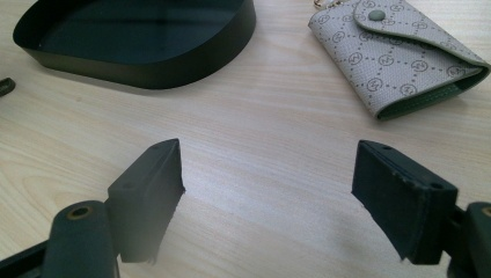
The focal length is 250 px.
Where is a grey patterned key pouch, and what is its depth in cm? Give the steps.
Pixel: (408, 66)
Edge pixels: (350, 81), (433, 22)
Apparent size = sqrt((433 - 350)**2 + (81 - 22)**2) = 102 px
True size ~ 6.1 cm
Distance = focal length * true size / apparent size = 250 * 6.1 / 102 = 15.0 cm
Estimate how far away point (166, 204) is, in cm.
8.2
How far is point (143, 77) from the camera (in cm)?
20.8
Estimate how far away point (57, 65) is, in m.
0.261
